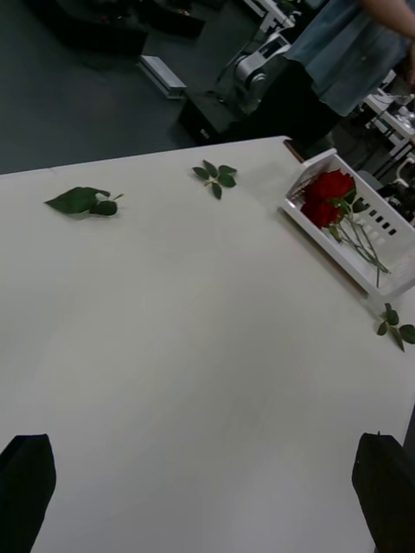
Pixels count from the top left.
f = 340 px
depth reading for the red flowers at (323, 194):
81.0cm
the spot at (402, 126) camera depth:
245.5cm
range delta the spot at (276, 157) minus the spot at (313, 168):
17.1cm
range to the spot at (239, 528):
37.9cm
depth offset the spot at (286, 47) relative to the spot at (110, 244):
144.7cm
the spot at (221, 99) depth from viewpoint:
259.7cm
3D distance between the spot at (221, 99) and the red flowers at (323, 194):
214.1cm
